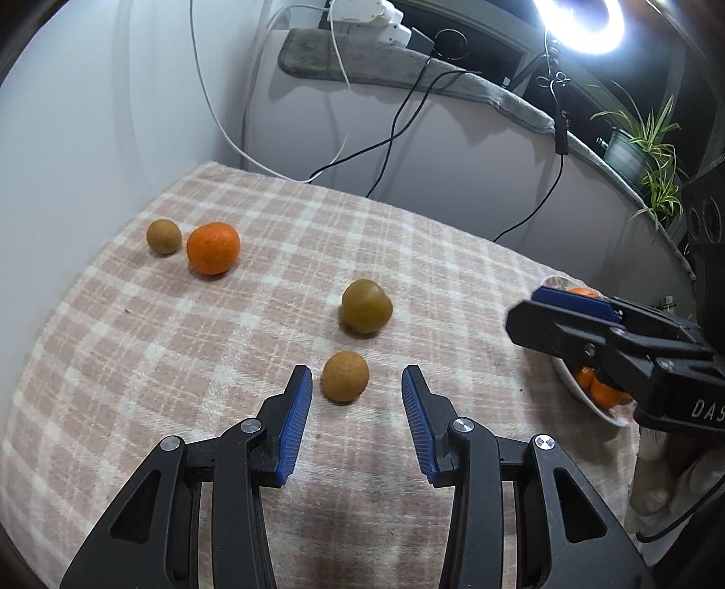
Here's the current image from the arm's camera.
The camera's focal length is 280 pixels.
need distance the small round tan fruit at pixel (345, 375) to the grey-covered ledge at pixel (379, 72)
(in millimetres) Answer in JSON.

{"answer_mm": 389}

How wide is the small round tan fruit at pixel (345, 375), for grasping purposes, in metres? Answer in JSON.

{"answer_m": 0.023}

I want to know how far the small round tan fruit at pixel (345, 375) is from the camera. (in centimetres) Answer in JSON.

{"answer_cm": 13.6}

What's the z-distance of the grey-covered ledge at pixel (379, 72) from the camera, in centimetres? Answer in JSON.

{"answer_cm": 29.1}

